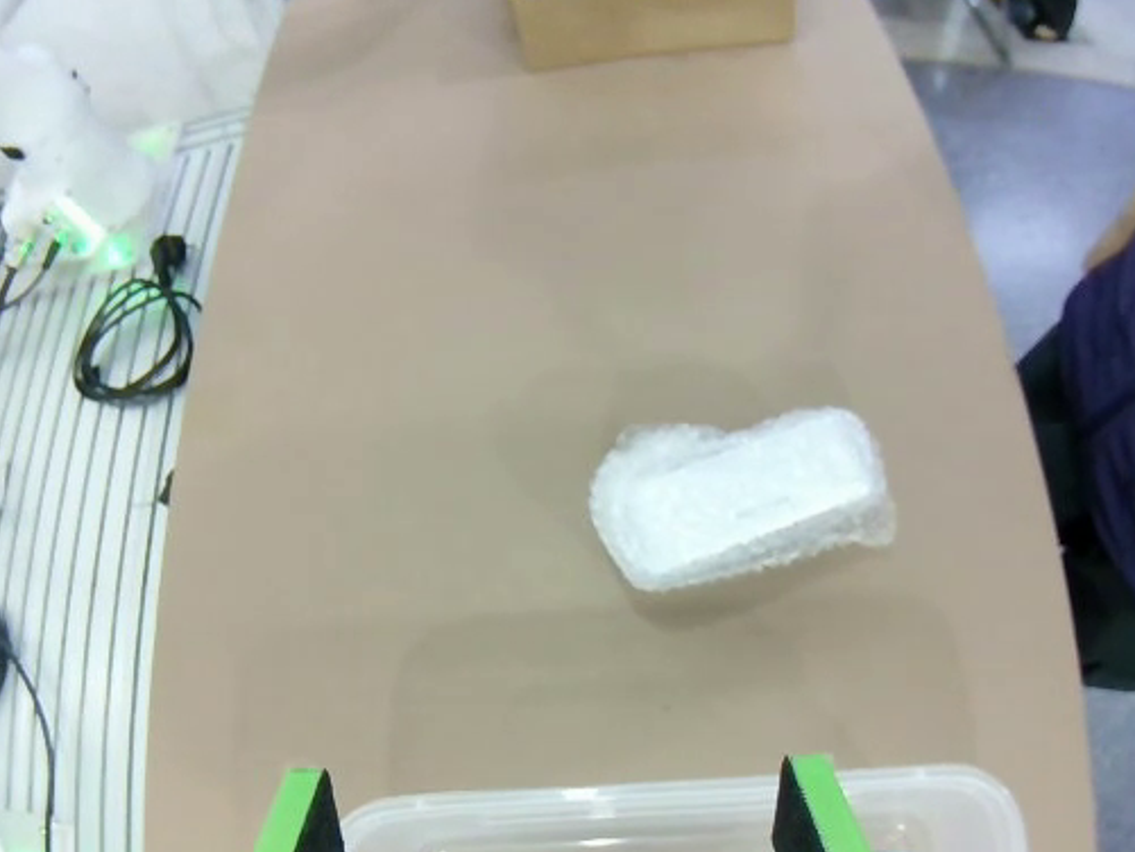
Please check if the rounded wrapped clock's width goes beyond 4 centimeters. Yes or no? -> Yes.
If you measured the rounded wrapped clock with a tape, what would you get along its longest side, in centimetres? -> Probably 15.7 centimeters.
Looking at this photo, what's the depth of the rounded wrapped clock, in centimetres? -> Approximately 40.9 centimeters.
